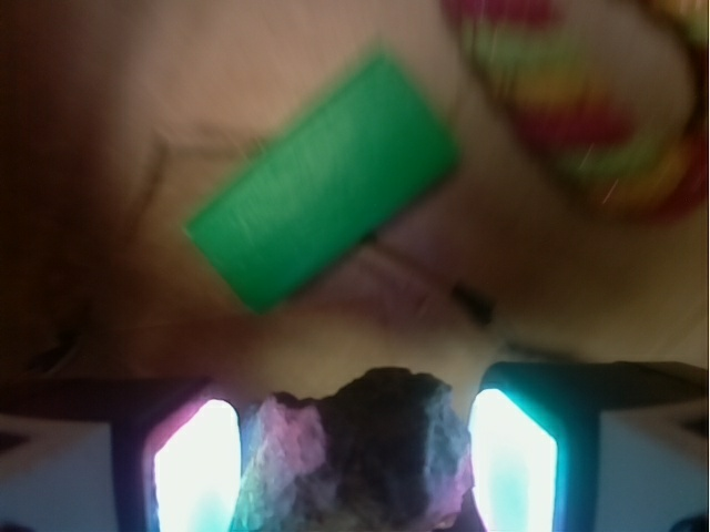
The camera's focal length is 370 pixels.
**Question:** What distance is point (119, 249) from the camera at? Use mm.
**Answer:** around 103 millimeters

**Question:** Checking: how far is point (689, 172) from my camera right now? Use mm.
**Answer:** around 82 millimeters

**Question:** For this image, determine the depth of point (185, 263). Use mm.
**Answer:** around 104 millimeters

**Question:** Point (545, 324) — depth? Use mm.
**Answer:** around 103 millimeters

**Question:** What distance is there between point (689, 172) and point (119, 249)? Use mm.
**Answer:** around 154 millimeters

